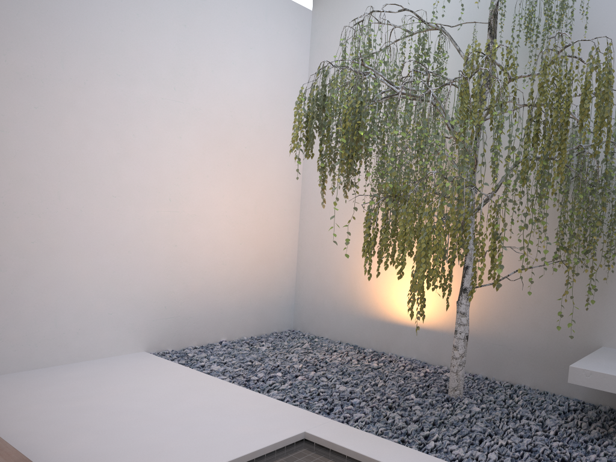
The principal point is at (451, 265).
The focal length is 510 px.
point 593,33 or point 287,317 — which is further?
point 287,317

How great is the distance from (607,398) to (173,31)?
4.33 m

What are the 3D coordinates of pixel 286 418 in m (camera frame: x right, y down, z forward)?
(-0.92, 0.88, 2.89)

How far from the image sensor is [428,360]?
435 centimetres

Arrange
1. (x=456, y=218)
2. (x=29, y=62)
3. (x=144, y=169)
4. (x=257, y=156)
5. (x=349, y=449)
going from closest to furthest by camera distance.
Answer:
(x=456, y=218) < (x=349, y=449) < (x=29, y=62) < (x=144, y=169) < (x=257, y=156)

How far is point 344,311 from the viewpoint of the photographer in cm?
488

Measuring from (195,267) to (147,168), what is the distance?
889mm

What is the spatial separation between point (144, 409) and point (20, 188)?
1.74 m

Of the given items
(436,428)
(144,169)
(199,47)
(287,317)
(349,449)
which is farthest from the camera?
(287,317)

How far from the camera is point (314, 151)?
506cm

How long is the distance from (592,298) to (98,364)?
11.7ft

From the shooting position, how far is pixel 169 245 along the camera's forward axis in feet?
13.5

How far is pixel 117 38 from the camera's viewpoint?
11.9 feet

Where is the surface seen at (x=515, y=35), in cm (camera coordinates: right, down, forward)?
(47, -175, 386)

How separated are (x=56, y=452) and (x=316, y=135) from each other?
3500mm

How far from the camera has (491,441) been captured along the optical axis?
284cm

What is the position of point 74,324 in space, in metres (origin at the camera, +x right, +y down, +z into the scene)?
(-2.68, 0.42, 3.61)

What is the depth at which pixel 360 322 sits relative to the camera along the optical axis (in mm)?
4775

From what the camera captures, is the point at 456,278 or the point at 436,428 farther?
the point at 456,278

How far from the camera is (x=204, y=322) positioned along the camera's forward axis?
444cm

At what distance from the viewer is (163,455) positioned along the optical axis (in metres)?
2.37

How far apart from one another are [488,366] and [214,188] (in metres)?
2.82

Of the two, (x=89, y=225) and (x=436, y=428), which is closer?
(x=436, y=428)
